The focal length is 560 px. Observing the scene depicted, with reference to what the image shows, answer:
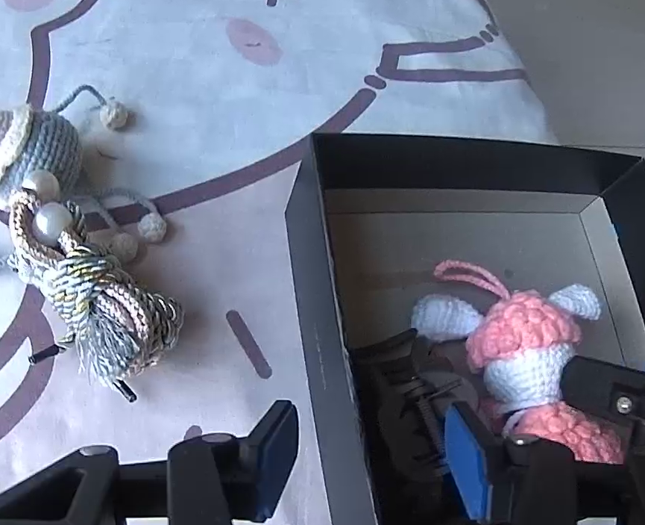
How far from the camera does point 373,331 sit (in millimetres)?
269

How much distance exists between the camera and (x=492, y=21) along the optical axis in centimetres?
41.0

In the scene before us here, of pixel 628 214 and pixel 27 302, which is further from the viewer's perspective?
pixel 628 214

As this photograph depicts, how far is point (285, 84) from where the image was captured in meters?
0.328

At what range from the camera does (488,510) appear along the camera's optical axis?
98 mm

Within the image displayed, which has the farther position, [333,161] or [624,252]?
[624,252]

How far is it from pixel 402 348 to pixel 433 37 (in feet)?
0.785

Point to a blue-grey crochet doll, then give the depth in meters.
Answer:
[27, 151], 0.226 meters

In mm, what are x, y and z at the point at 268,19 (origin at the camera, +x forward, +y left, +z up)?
(350, 39, 163)

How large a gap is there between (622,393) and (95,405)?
212 mm

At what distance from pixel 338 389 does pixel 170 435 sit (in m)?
0.084

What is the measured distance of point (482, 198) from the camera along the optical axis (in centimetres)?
30.1

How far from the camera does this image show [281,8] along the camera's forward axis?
0.358 m

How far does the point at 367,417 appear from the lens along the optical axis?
0.683 feet

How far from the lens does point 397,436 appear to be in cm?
20.3

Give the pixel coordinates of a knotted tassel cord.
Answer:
(106, 293)

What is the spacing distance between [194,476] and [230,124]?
24.9cm

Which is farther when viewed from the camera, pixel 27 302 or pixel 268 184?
pixel 268 184

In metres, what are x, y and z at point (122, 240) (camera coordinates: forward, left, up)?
(0.253, 0.095, 0.011)
